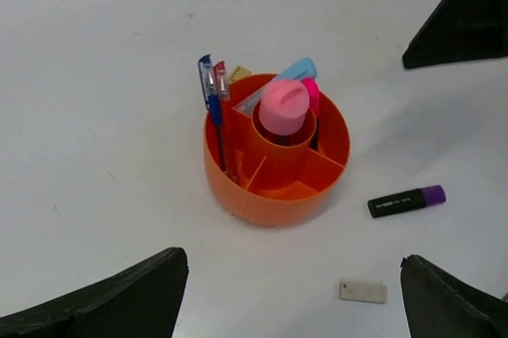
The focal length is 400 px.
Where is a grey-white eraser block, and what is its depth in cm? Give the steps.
Location: (362, 292)
Endpoints: (340, 289), (386, 294)
Size in the image = √((386 − 340)² + (294 − 289)²) = 46 px
Real size ≈ 5.4 cm
Depth = focal length × real size ÷ size in the image = 400 × 5.4 ÷ 46 = 47.0 cm
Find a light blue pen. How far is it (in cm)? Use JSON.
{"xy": [303, 68], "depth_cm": 38.1}
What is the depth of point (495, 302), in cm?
9.6
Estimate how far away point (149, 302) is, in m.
0.117
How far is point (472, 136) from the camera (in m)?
0.582
